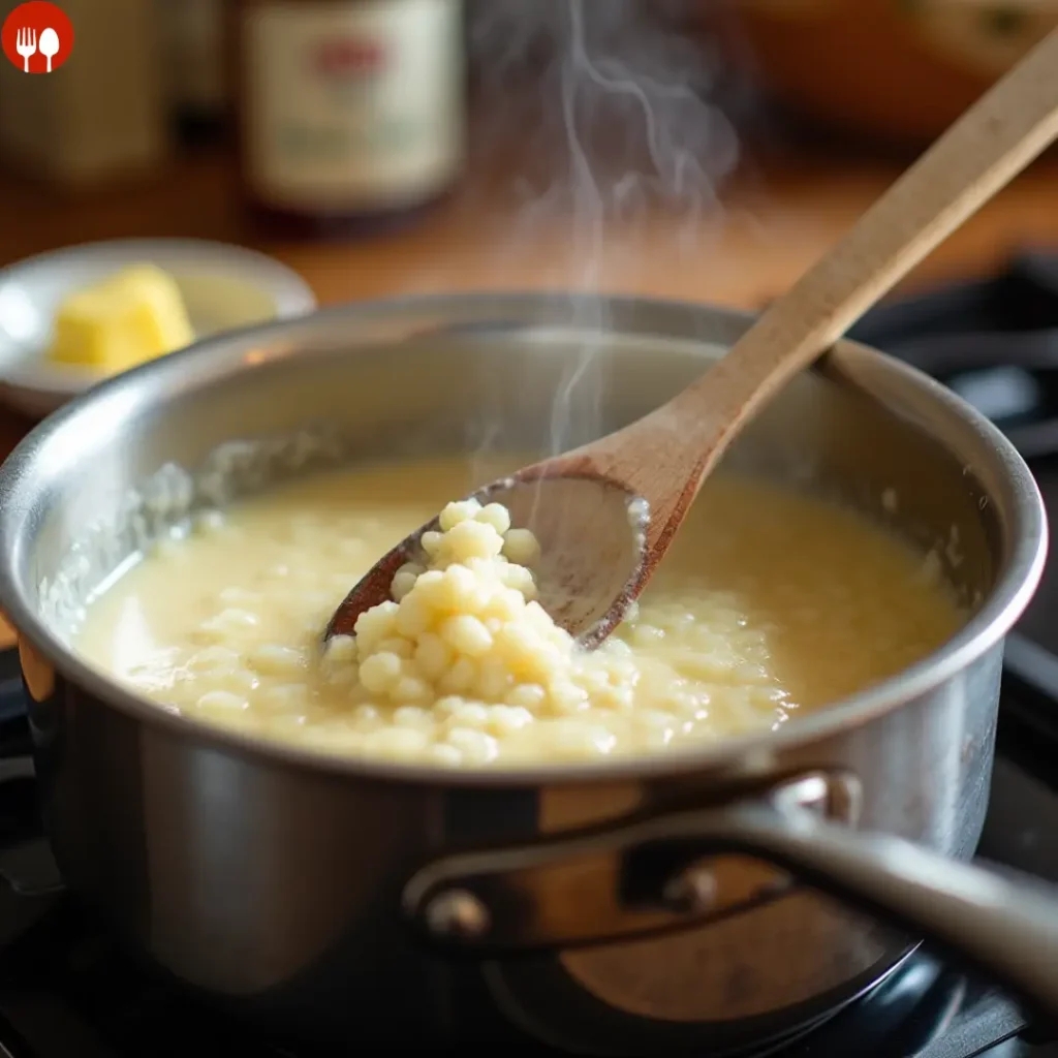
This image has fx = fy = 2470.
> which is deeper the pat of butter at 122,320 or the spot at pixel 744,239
The spot at pixel 744,239
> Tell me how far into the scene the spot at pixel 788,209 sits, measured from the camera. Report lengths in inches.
Around 32.4 inches
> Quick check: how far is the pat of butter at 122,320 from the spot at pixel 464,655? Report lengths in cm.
Around 21.6 centimeters
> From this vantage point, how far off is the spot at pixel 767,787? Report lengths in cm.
Around 41.4 centimeters
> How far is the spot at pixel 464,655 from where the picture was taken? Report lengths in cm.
Around 48.6 centimeters
